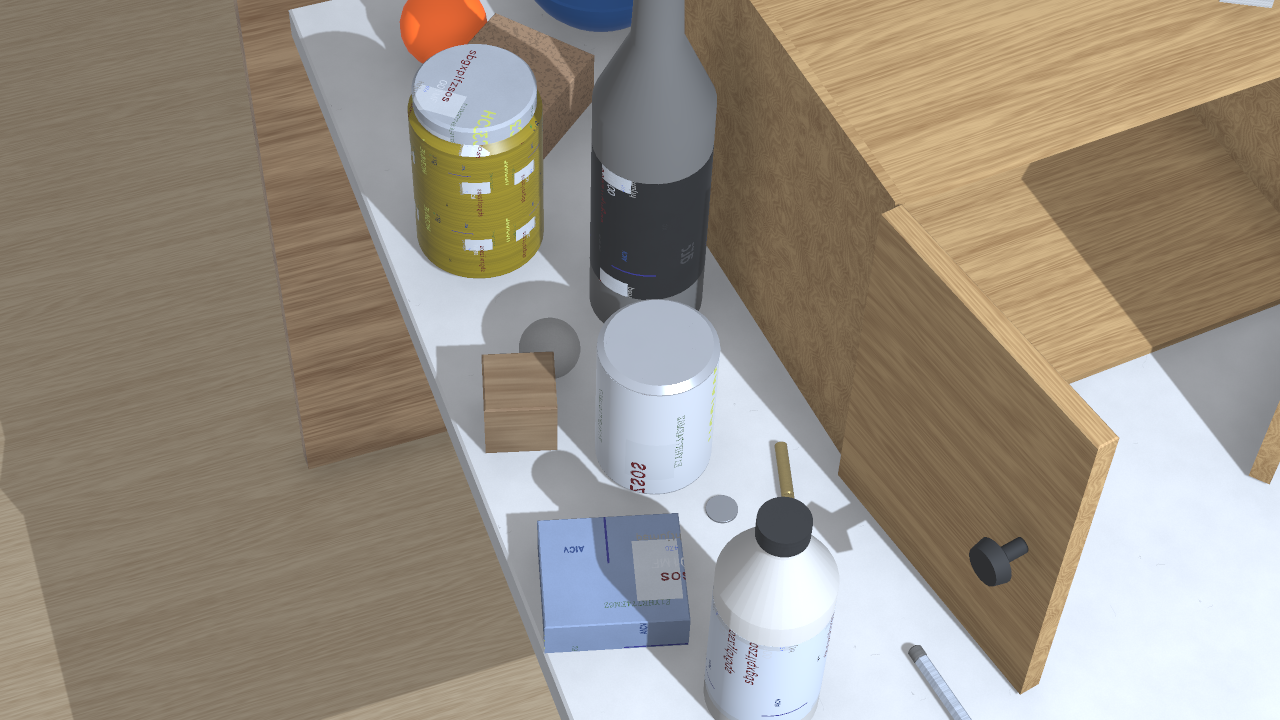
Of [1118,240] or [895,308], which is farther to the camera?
[1118,240]

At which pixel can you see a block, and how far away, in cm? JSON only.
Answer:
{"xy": [520, 402], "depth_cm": 139.0}

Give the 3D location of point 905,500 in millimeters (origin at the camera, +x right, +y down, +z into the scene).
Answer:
(159, 84, 1345)

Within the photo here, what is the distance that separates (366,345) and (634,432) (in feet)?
3.251

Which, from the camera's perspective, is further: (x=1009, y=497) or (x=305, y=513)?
(x=305, y=513)

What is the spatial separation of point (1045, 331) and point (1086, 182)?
0.467 ft

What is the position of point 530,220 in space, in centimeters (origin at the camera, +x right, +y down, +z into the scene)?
(-7.3, -9.2, 148.5)

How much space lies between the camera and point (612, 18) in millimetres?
1615

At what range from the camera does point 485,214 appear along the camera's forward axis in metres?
1.454

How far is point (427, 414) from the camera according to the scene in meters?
2.429

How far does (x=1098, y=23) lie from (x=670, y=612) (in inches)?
16.86

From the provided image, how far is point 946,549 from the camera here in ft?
4.346

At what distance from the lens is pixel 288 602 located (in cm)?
232.3

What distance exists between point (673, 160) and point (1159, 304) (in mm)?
372

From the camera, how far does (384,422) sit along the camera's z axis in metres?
2.413

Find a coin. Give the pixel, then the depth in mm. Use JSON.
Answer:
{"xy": [721, 509], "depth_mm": 1397}

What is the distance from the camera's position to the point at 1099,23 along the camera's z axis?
132.0 cm

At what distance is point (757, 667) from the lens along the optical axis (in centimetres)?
123.5

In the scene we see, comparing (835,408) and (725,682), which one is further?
(835,408)
